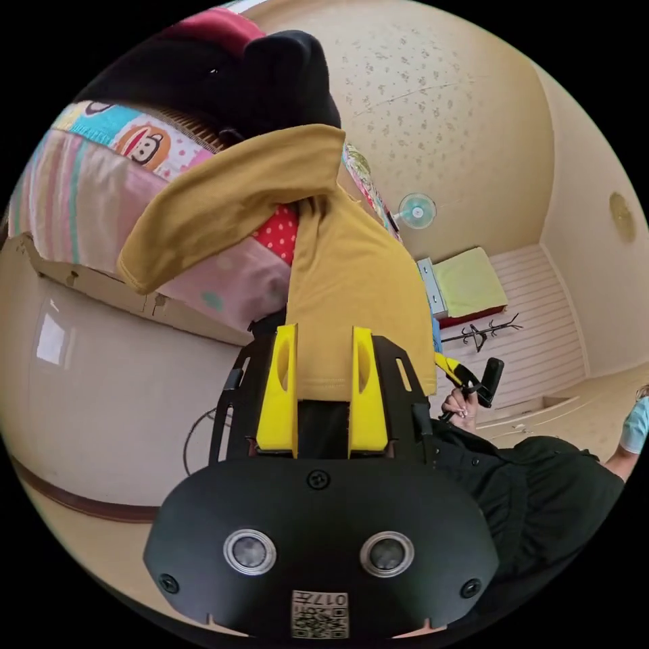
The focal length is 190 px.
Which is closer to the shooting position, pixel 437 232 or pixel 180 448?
pixel 180 448

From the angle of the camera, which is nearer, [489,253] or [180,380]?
[180,380]

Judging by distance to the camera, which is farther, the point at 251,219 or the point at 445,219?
the point at 445,219

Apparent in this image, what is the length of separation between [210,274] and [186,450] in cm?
67.2

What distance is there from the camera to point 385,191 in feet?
5.543

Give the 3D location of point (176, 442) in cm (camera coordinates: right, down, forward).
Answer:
(-55.0, 40.6, 48.8)

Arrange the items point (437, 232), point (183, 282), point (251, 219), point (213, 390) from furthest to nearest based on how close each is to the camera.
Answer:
point (437, 232)
point (213, 390)
point (183, 282)
point (251, 219)

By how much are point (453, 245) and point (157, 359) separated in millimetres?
3380

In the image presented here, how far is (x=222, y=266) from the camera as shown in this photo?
0.273 meters

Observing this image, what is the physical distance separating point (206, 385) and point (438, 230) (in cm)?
292.2

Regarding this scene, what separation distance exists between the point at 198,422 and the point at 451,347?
3.024 m

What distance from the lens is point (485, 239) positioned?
2095mm

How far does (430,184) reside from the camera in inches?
60.20

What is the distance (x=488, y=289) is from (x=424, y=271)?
3.255ft

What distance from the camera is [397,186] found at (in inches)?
63.78

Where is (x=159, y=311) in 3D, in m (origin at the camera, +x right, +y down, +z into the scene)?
(-0.519, -0.059, 0.450)

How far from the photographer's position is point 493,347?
2.113 metres

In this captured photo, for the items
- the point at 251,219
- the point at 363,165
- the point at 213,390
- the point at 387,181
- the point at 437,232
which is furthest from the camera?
the point at 437,232

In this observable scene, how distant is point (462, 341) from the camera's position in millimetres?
2399

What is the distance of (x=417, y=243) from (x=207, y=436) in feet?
9.797

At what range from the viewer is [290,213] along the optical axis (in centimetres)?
27.0

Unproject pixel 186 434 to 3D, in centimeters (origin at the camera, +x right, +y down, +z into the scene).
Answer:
(-52.9, 38.8, 53.3)

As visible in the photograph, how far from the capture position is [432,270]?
254.5 cm
